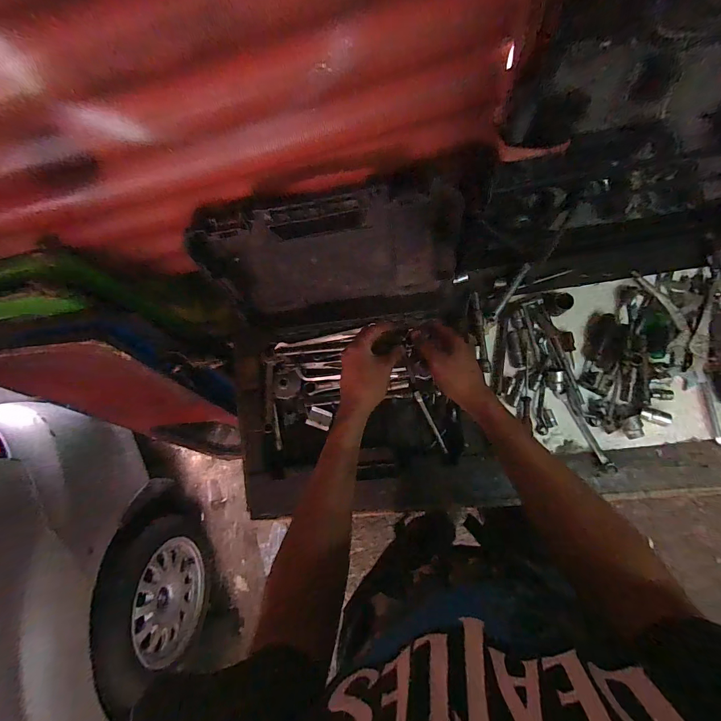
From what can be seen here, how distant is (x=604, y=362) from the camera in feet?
2.472

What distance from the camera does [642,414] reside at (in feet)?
2.342

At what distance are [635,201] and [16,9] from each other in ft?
3.298

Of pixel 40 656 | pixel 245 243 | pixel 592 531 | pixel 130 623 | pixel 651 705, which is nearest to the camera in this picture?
pixel 651 705

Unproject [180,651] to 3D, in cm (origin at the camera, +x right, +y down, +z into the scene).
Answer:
(-63.1, 101.5, 124.7)

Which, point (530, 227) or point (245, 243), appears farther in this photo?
point (530, 227)

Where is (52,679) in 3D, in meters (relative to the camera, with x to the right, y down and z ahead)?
(-0.743, 0.766, 0.858)

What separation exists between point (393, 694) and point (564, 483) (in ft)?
0.933

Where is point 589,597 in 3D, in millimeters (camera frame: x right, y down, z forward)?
(237, 245, 368)

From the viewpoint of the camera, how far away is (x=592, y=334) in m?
0.776

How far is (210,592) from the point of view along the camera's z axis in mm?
1436

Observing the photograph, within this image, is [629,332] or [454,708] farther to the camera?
[629,332]

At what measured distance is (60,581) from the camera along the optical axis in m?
0.930

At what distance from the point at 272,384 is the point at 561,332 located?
0.639m

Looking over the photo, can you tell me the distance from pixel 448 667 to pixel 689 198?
1.007 meters

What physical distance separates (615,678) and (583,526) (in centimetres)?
16.5

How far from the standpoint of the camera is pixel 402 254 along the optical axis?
2.253 ft

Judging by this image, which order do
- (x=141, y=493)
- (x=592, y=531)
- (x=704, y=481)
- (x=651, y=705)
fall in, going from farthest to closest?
(x=141, y=493) > (x=704, y=481) > (x=592, y=531) > (x=651, y=705)

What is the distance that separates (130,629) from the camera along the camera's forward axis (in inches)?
42.16

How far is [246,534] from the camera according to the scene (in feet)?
5.074

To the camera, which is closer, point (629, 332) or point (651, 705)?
point (651, 705)

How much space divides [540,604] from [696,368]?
0.695 m

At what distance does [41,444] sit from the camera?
3.157 feet
